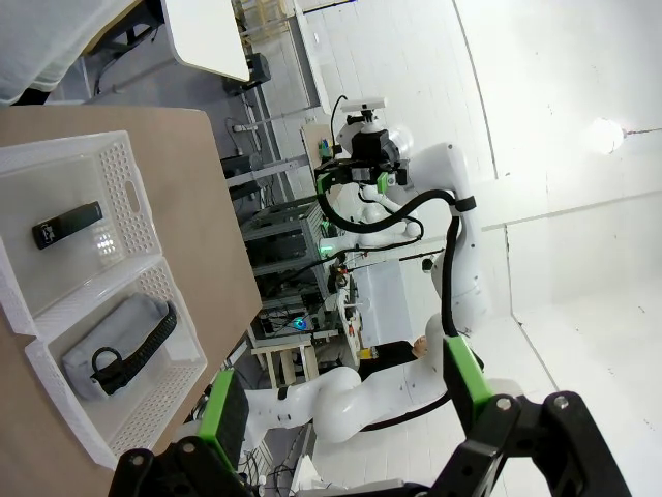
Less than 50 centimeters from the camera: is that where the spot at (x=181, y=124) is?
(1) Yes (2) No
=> 2
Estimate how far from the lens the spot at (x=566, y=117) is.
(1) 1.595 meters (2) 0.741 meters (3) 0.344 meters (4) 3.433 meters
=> 4
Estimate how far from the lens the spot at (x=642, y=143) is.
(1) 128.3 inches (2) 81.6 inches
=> 1
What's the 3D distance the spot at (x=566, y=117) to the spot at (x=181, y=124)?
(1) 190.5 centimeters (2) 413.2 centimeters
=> 2
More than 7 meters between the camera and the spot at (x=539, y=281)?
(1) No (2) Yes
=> 1
